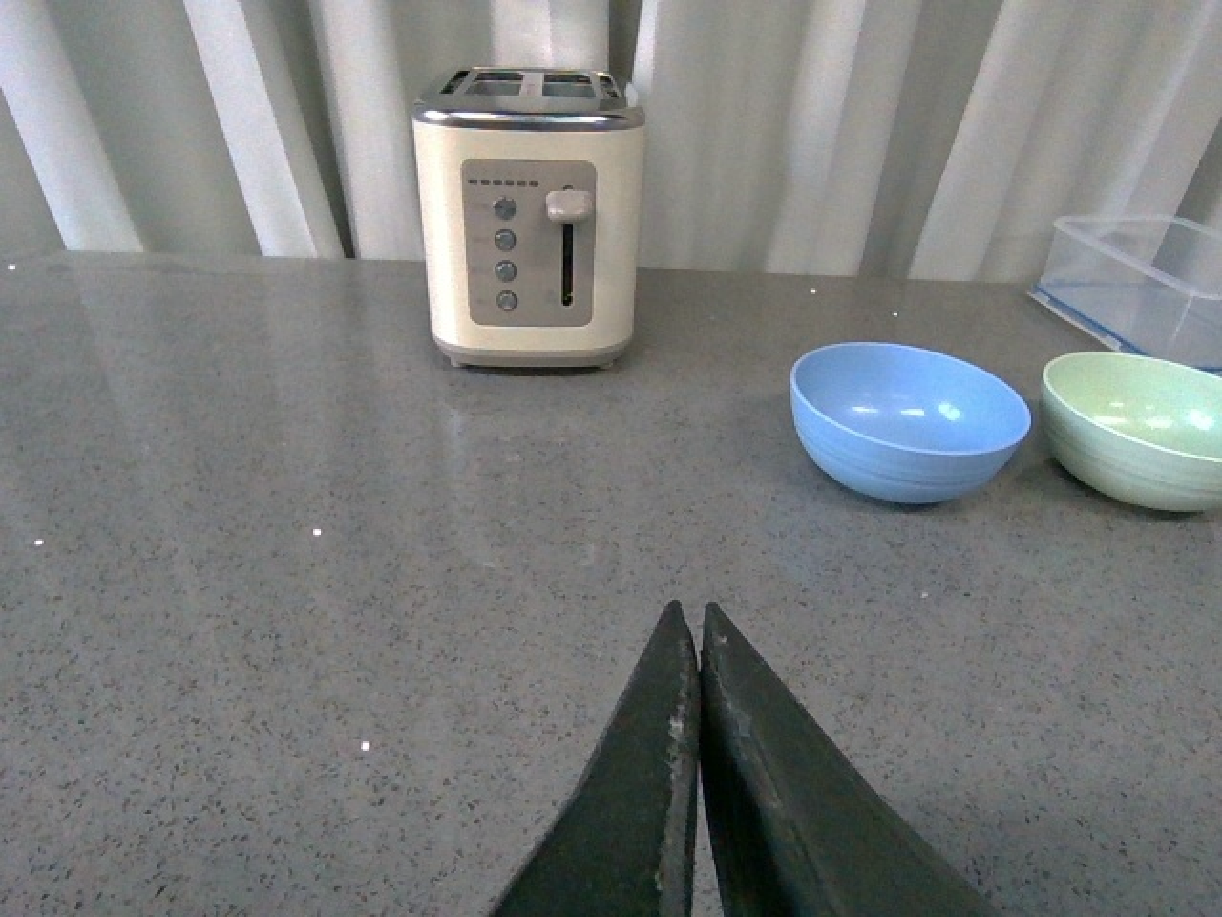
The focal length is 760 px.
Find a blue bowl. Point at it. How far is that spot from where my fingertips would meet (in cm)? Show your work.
Where the fingertips would meet: pixel (677, 630), depth ≈ 10.2 cm
Blue bowl: pixel (909, 425), depth ≈ 48.5 cm
Ahead = object depth - fingertip depth = 48.5 - 10.2 = 38.3 cm
Right of the fingertips ≈ 18.2 cm
Down from the fingertips ≈ -5.0 cm
Straight-line distance = sqrt(ahead^2 + right^2 + down^2) = sqrt(38.3^2 + 18.2^2 + (-5.0)^2) = 42.7 cm
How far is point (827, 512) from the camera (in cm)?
43.3
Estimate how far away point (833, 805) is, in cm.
6.5
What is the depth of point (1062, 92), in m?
0.70
